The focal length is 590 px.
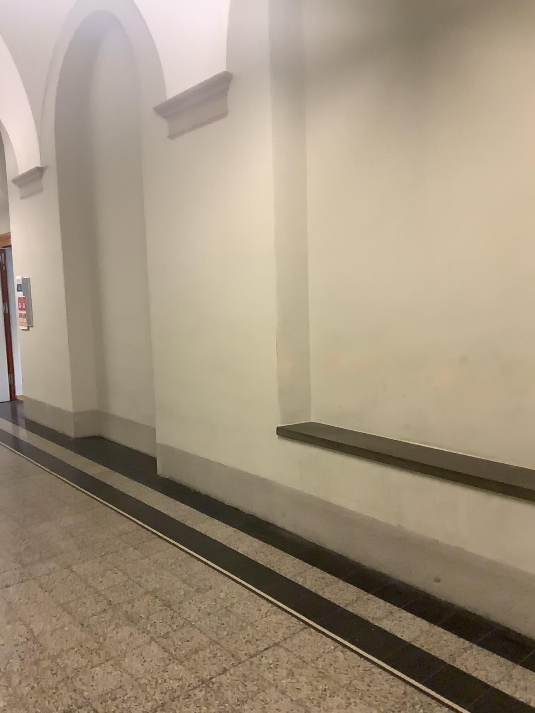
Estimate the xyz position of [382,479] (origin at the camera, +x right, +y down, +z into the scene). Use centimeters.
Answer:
(64, 72, 328)

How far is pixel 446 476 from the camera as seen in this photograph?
2.96 m

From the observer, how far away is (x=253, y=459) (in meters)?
4.17

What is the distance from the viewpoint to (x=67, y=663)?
254 cm

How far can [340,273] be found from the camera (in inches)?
147

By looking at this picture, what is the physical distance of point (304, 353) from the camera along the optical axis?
4020 millimetres

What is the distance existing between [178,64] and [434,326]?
281 cm

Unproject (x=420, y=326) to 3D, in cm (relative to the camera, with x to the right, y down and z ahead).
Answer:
(86, -13, 330)

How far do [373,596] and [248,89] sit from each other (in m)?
3.18

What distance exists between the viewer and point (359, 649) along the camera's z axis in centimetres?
259

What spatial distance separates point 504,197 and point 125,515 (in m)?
3.19

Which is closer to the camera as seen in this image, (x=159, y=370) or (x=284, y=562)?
(x=284, y=562)

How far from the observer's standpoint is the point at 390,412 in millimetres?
3525

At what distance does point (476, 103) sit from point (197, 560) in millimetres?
2918

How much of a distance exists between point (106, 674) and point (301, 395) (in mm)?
2105

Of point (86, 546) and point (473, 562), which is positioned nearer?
point (473, 562)

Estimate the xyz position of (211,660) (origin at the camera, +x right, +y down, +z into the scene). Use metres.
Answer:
(-0.23, 1.34, 2.53)

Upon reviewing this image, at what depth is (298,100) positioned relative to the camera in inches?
148

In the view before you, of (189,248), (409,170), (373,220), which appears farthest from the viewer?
(189,248)

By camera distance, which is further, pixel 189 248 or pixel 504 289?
pixel 189 248

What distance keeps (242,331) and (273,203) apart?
910mm

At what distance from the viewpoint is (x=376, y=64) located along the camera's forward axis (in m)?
3.36

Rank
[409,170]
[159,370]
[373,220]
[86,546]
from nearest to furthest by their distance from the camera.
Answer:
[409,170] → [373,220] → [86,546] → [159,370]
